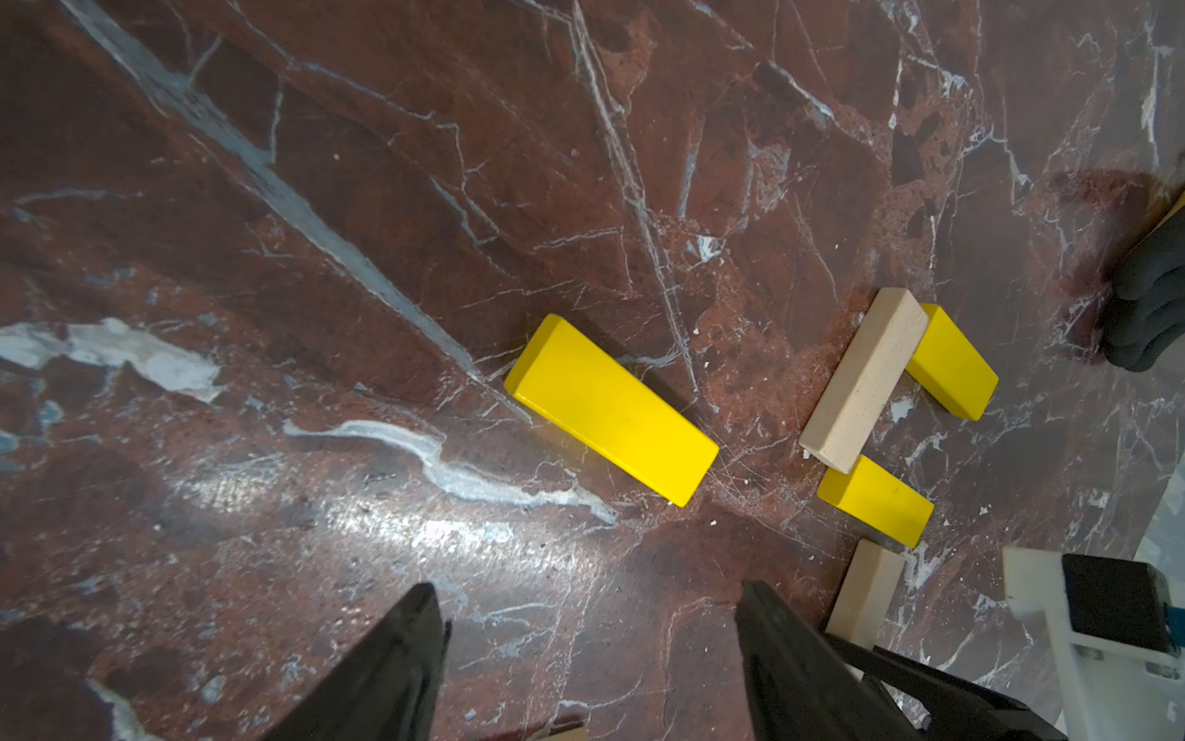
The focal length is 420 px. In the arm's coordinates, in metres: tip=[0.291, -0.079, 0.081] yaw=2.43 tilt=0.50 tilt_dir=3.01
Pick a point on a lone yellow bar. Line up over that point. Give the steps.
Lone yellow bar: pixel (611, 410)
Spot straight below the gripper: (513, 473)
Gap right in the picture: about 0.034 m
Gap up in the picture: about 0.024 m
Picture right, in the arm's axes = (cos(yaw), sin(yaw)) = (cos(2.43), sin(2.43)) = (-0.757, 0.653)
Picture up, in the arm's axes = (-sin(yaw), cos(yaw)) = (-0.653, -0.757)
Move = gap right * picture right + gap up * picture up = 0.034 * (-0.757, 0.653) + 0.024 * (-0.653, -0.757) = (-0.041, 0.004) m
Target = tip + move = (0.291, -0.079) + (-0.041, 0.004) = (0.250, -0.075) m
Length of the move = sqrt((-0.041)^2 + 0.004^2) = 0.041 m
Lined up before the move (within 0.02 m)? 0.041 >= 0.02, so no
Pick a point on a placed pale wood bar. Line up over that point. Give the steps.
Placed pale wood bar: pixel (861, 378)
Spot straight below the gripper: (513, 473)
Gap right in the picture: about 0.173 m
Gap up in the picture: about 0.023 m
Picture right, in the arm's axes = (cos(yaw), sin(yaw)) = (cos(2.43), sin(2.43)) = (-0.757, 0.653)
Picture up, in the arm's axes = (-sin(yaw), cos(yaw)) = (-0.653, -0.757)
Move = gap right * picture right + gap up * picture up = 0.173 * (-0.757, 0.653) + 0.023 * (-0.653, -0.757) = (-0.146, 0.096) m
Target = tip + move = (0.291, -0.079) + (-0.146, 0.096) = (0.145, 0.017) m
Length of the move = sqrt((-0.146)^2 + 0.096^2) = 0.175 m
Lined up before the move (within 0.02 m)? 0.175 >= 0.02, so no
